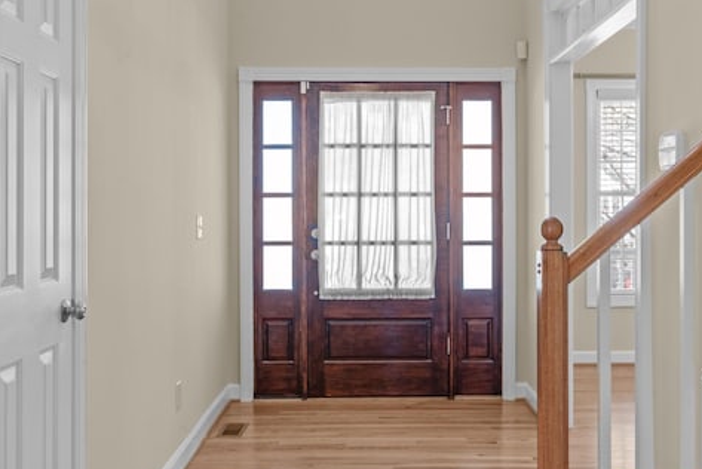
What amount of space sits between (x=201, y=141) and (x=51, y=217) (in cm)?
225

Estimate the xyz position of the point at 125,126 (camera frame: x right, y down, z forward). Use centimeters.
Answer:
(-84, -40, 300)

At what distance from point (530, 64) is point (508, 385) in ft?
6.99

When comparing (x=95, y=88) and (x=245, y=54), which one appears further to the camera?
(x=245, y=54)

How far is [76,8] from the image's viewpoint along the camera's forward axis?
8.05ft

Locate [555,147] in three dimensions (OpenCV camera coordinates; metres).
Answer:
(1.20, -0.51, 4.61)

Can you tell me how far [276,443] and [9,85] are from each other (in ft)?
9.44

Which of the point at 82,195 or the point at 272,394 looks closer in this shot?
the point at 82,195

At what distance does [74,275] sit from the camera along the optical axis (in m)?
2.47

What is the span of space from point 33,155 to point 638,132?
6.88 feet

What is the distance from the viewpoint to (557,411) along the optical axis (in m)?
2.32

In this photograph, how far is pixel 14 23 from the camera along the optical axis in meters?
2.02

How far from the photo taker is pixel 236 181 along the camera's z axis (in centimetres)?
537

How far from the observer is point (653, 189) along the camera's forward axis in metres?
2.25

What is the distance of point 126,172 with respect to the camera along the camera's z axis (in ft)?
9.92

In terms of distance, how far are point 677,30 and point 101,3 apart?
195 cm

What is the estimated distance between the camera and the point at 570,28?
14.6 feet

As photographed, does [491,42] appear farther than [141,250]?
Yes

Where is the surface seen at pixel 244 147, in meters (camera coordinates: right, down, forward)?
(-0.71, -0.58, 5.36)

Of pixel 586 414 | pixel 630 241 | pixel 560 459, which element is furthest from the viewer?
pixel 630 241

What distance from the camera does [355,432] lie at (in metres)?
4.60

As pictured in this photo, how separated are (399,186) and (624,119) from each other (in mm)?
2410

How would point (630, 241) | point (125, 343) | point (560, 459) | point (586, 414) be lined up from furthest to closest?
1. point (630, 241)
2. point (586, 414)
3. point (125, 343)
4. point (560, 459)
